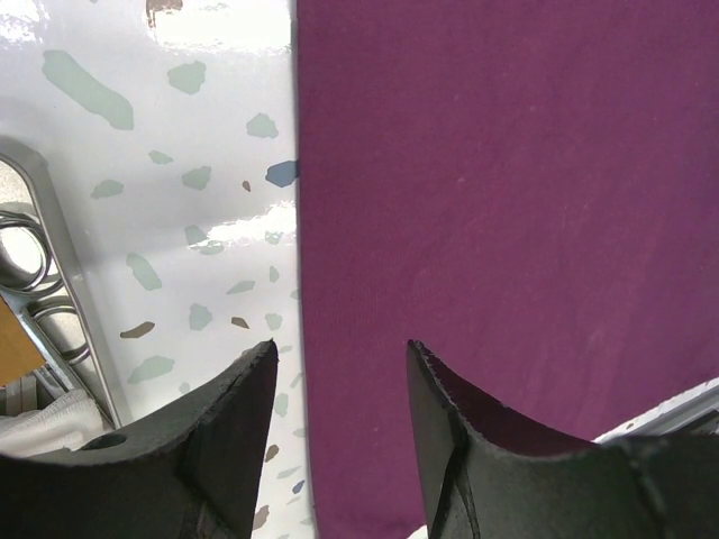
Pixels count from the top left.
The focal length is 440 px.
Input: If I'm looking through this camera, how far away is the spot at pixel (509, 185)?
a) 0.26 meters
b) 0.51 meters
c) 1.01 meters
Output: a
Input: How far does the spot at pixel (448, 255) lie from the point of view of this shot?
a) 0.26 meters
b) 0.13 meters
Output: a
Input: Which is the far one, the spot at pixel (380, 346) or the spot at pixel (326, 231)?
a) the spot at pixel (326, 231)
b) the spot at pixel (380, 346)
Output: b
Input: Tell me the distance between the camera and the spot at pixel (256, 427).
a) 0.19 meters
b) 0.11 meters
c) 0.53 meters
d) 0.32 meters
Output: b
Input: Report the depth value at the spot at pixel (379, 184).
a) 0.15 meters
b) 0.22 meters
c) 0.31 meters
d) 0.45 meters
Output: b
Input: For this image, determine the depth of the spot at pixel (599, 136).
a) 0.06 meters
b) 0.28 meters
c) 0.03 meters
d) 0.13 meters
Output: b
